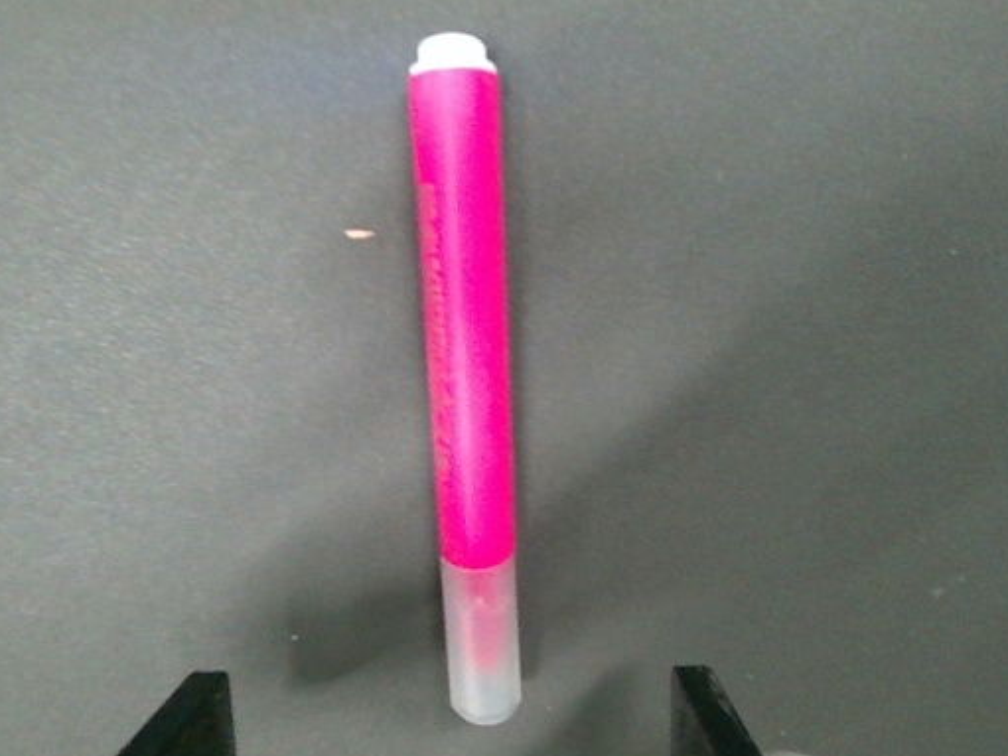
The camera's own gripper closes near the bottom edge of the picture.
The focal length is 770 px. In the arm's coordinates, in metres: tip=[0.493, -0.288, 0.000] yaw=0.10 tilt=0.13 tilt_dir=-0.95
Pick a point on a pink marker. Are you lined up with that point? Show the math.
Pink marker: at (454, 85)
Going straight down, the gripper lands at: (455, 709)
Gap right in the picture ≈ 0.004 m
Gap up in the picture ≈ 0.127 m
Picture right, in the arm's axes = (cos(yaw), sin(yaw)) = (cos(0.10), sin(0.10)) = (0.995, 0.100)
Picture up, in the arm's axes = (-sin(yaw), cos(yaw)) = (-0.100, 0.995)
Move = gap right × picture right + gap up × picture up = 0.004 × (0.995, 0.100) + 0.127 × (-0.100, 0.995) = (-0.009, 0.127) m
New position = tip + move = (0.493, -0.288) + (-0.009, 0.127) = (0.484, -0.161) m
Length of the move = √((-0.009)² + 0.127²) = 0.127 m
Lined up (within 0.02 m)? 0.127 ≥ 0.02, so no
